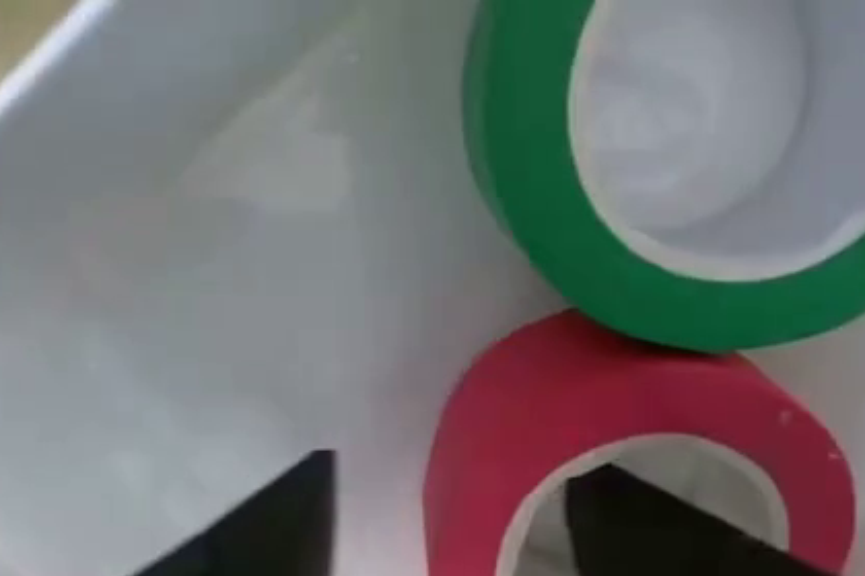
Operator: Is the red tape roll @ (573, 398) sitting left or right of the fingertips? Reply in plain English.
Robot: Right, judging by the image.
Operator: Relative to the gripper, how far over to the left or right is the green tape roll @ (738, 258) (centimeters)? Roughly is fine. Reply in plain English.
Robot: It comes to 3 centimetres to the right.
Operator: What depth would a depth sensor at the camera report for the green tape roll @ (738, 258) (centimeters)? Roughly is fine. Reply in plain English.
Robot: It's about 8 centimetres away.
